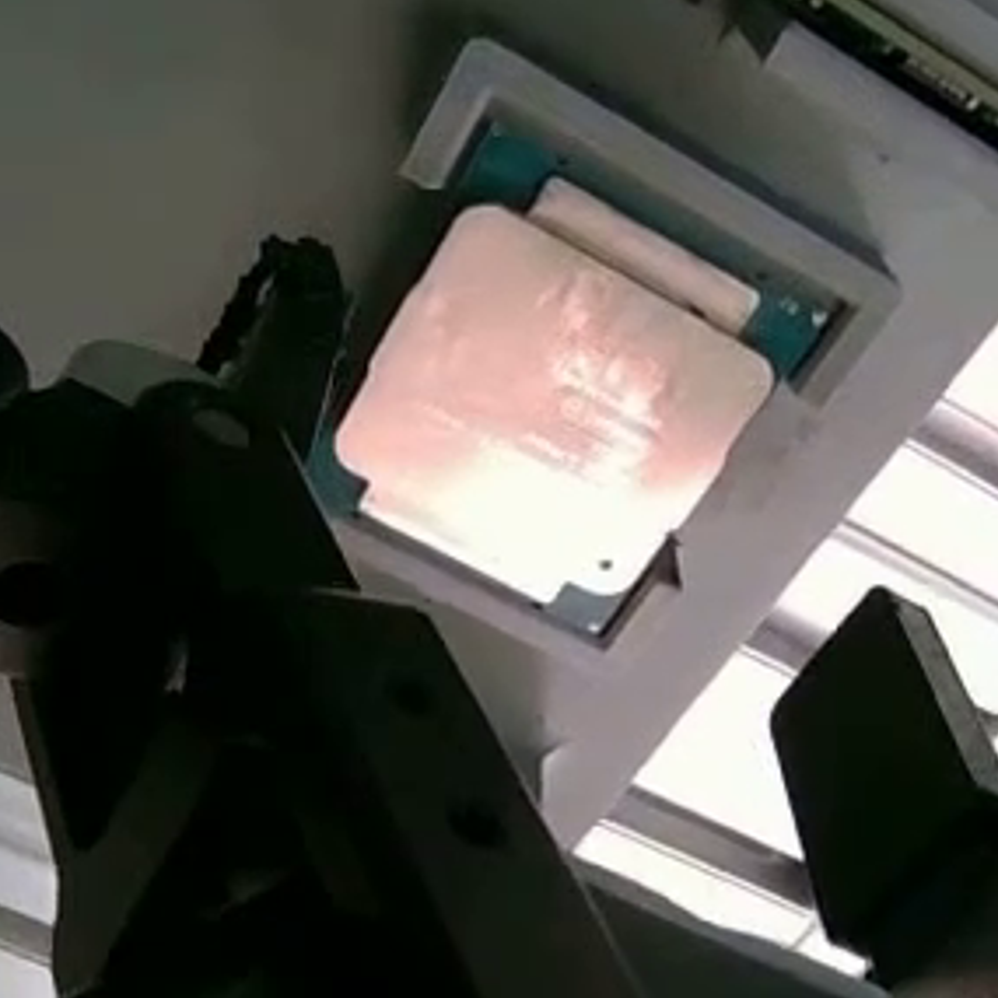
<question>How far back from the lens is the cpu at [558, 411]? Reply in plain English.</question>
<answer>The cpu at [558, 411] sits 16.6 cm from the camera.</answer>
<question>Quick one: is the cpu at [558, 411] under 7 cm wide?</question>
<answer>Yes</answer>
